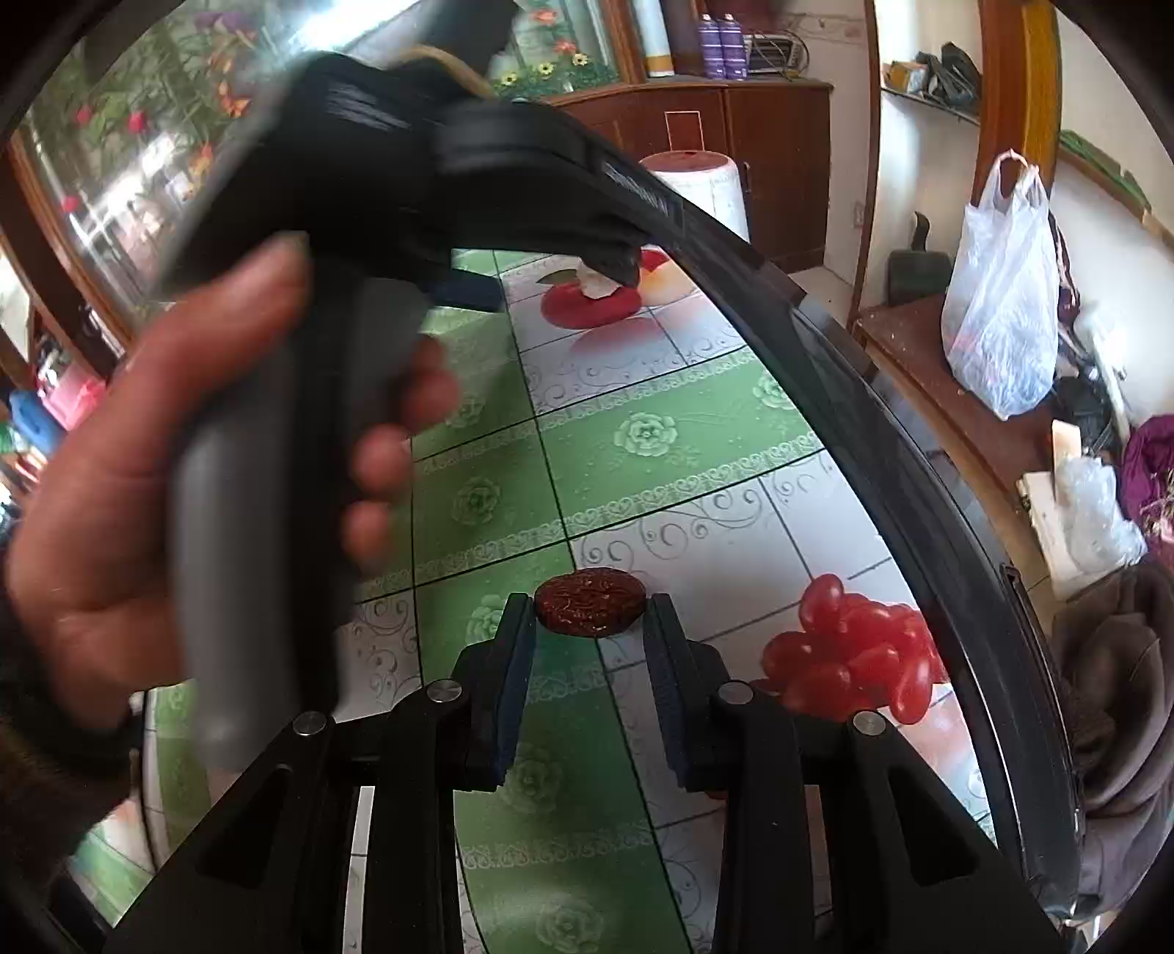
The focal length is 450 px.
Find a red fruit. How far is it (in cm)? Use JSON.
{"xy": [821, 601], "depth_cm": 11.6}
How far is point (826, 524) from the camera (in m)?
0.128
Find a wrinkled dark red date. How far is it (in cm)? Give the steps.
Position in the image: (601, 601)
Edge pixels: (590, 568), (590, 637)
Size in pixels = 637 − 568 = 69 px
Actual size ≈ 1.9 cm
Depth = focal length × actual size / size in pixels = 450 × 1.9 / 69 = 12.4 cm
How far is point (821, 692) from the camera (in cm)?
10.2
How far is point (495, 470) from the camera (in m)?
0.172
